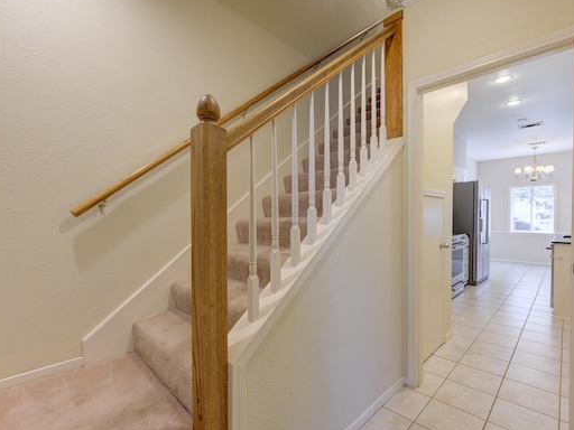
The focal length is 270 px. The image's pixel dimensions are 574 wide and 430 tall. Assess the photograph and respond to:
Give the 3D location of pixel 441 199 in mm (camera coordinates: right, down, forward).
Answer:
(1416, -134, 2480)

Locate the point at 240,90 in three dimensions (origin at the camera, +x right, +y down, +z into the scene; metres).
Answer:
(-0.40, -1.08, 2.43)

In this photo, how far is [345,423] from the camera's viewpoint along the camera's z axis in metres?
1.49

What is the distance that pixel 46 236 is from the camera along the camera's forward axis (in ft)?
5.16

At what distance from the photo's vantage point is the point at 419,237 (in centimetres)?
196

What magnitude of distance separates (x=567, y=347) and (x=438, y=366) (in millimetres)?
1367

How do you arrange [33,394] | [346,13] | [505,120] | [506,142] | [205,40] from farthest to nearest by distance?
[506,142]
[505,120]
[346,13]
[205,40]
[33,394]

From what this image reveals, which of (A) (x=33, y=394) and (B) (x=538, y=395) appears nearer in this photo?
(A) (x=33, y=394)

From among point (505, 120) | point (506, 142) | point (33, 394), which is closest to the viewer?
point (33, 394)

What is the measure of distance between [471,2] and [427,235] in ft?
5.20

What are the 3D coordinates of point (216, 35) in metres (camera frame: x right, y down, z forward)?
(-0.56, -1.44, 2.26)

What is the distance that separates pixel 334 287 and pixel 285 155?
1665 mm

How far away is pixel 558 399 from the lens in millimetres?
1792

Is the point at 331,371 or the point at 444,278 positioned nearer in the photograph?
the point at 331,371

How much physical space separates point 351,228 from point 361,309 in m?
0.50

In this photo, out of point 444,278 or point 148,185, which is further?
point 444,278

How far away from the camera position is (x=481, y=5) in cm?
167

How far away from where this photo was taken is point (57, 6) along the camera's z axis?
5.30 feet

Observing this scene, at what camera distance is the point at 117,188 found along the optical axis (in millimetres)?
1687

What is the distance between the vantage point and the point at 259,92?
8.43ft

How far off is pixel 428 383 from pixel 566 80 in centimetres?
398

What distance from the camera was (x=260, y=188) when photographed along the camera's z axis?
2508mm

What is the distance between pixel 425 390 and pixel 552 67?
12.2 ft
